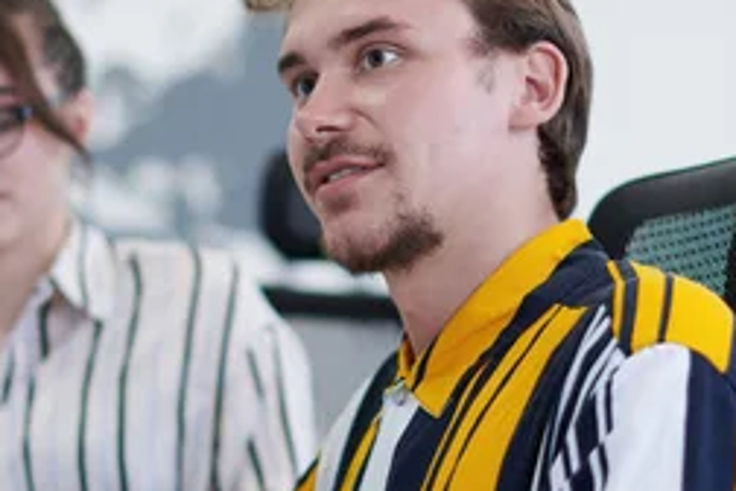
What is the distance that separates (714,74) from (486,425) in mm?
4337

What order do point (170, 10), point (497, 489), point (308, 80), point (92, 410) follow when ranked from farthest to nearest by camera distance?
1. point (170, 10)
2. point (92, 410)
3. point (308, 80)
4. point (497, 489)

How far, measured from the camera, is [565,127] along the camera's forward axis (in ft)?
4.38

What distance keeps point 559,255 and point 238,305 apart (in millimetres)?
808

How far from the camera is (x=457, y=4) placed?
1.27 meters

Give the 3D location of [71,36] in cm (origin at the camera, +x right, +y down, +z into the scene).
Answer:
(-34, -24, 205)

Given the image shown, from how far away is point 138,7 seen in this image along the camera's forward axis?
4743 millimetres

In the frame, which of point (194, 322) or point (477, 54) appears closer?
point (477, 54)

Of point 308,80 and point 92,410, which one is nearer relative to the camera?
point 308,80

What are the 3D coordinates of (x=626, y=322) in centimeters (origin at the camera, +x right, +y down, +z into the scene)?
(16, 5, 108)

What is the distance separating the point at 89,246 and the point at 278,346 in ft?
0.82

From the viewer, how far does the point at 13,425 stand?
1.94 metres

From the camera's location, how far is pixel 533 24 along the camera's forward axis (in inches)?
51.0

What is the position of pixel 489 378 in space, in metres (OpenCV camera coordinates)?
(0.08, 0.09, 1.19)

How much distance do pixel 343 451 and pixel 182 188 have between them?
133 inches

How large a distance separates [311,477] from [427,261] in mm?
258

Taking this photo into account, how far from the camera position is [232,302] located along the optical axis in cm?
199

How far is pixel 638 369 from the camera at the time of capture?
1.03m

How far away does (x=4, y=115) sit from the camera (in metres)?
1.95

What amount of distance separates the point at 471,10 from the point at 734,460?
41cm

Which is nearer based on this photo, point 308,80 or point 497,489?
point 497,489

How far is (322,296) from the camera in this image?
271cm

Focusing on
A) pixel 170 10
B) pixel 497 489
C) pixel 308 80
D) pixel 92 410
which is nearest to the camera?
pixel 497 489
